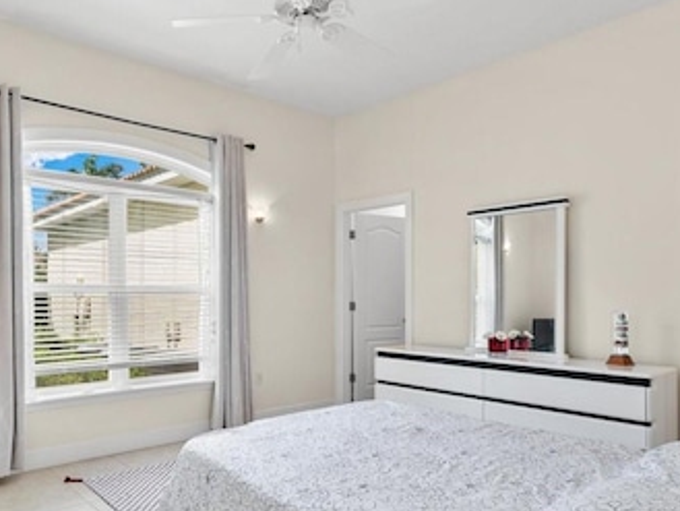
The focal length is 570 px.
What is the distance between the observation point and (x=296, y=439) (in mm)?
2457

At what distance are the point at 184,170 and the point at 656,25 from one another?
3437 mm

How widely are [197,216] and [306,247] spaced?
1196 mm

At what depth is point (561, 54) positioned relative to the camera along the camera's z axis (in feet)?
14.3

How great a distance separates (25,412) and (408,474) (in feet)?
9.38

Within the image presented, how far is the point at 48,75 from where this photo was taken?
3.88 m

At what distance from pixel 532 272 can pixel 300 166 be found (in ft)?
7.78

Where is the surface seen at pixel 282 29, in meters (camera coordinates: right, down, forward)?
(-0.43, -1.54, 4.02)

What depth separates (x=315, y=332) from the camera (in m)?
5.60

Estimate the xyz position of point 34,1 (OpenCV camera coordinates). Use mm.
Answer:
(-1915, -1571, 3444)

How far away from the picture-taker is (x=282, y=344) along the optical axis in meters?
5.30

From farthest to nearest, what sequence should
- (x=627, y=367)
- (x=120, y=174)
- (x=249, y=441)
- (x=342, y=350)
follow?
(x=342, y=350) > (x=120, y=174) > (x=627, y=367) > (x=249, y=441)

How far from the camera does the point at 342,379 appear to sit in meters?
5.70

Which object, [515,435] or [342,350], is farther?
[342,350]

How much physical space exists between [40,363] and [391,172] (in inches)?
135

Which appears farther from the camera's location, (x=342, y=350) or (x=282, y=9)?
(x=342, y=350)

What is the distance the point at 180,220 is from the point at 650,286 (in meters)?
3.46

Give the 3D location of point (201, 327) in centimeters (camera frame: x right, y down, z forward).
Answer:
(-123, 64, 481)

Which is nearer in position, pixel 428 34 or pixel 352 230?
pixel 428 34

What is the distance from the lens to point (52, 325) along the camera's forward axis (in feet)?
12.8

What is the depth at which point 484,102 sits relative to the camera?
480 cm

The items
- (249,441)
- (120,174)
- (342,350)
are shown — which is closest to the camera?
(249,441)

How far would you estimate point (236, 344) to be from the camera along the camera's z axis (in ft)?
15.5
